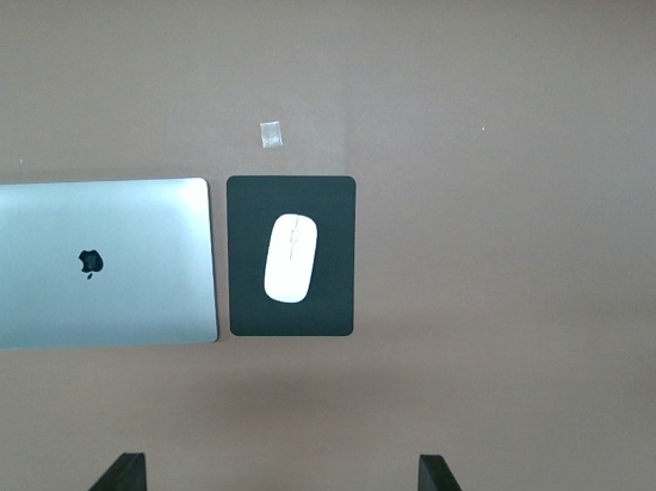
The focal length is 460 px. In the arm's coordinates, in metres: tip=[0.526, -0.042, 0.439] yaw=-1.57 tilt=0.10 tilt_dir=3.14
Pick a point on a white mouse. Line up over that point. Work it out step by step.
White mouse: at (294, 231)
Where the gripper would land: (304, 276)
Gap right in the picture ~ -0.013 m
Gap up in the picture ~ 0.057 m
Picture right, in the arm's axes = (cos(yaw), sin(yaw)) = (cos(-1.57), sin(-1.57)) = (0.001, -1.000)
Picture up, in the arm's axes = (-sin(yaw), cos(yaw)) = (1.000, 0.001)
Move = gap right * picture right + gap up * picture up = -0.013 * (0.001, -1.000) + 0.057 * (1.000, 0.001) = (0.057, 0.013) m
New position = tip + move = (0.526, -0.042) + (0.057, 0.013) = (0.583, -0.029) m
Length of the move = sqrt(0.057**2 + 0.013**2) = 0.058 m
Lined up before the move (within 0.02 m)? 0.058 >= 0.02, so no
